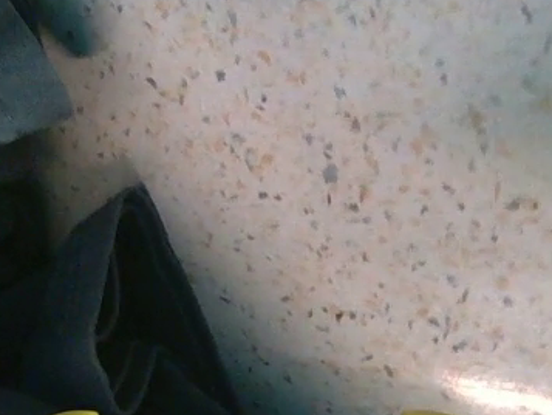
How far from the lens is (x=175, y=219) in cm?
18.5

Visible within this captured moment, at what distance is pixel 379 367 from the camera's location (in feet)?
0.525

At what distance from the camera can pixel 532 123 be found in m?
0.120

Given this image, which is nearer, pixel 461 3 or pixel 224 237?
pixel 461 3

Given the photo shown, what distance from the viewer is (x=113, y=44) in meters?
0.175

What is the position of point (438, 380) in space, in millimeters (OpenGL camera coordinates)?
(40, -43, -151)

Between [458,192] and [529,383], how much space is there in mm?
46

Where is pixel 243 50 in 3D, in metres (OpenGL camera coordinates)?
(-0.008, 0.039, -0.151)

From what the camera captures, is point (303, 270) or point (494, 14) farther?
point (303, 270)

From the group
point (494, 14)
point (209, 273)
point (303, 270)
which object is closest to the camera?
point (494, 14)

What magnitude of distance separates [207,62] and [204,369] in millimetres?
97

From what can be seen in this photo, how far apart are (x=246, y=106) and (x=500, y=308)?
7.7cm

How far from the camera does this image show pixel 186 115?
16.9cm

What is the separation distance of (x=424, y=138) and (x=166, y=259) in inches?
3.61

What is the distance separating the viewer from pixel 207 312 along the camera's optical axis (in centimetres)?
19.1

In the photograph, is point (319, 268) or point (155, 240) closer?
point (319, 268)

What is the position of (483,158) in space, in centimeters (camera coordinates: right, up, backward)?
(4.3, 1.0, -12.8)

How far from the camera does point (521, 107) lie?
0.394ft

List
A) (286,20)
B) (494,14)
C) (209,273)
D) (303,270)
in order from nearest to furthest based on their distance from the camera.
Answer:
(494,14) < (286,20) < (303,270) < (209,273)

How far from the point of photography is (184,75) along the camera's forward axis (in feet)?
0.539

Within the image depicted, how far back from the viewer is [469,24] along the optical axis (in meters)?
0.120

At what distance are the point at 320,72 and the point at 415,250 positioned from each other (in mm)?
47

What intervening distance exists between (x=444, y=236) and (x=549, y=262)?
22 millimetres
